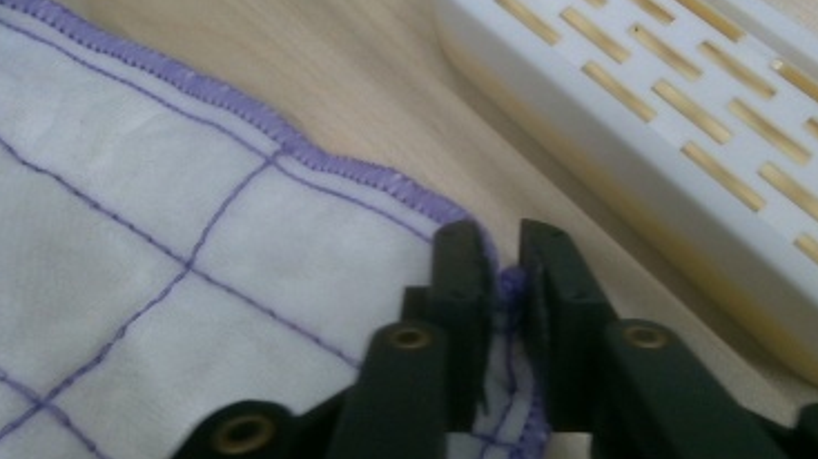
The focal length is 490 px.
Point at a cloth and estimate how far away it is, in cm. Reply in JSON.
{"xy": [148, 261], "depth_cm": 10.3}
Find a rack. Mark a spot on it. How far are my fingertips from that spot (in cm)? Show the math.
Where the fingertips would meet: at (489, 264), depth ~ 11.2 cm
Rack: at (703, 150), depth ~ 11.4 cm
Ahead = object depth - fingertip depth = 11.4 - 11.2 = 0.2 cm
Right of the fingertips ~ 5.1 cm
Down from the fingertips ~ -2.7 cm
Distance = sqrt(ahead**2 + right**2 + down**2) = sqrt(0.2**2 + 5.1**2 + (-2.7)**2) = 5.8 cm
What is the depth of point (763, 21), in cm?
12.3
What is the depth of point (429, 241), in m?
0.102
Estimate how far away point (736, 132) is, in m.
0.116
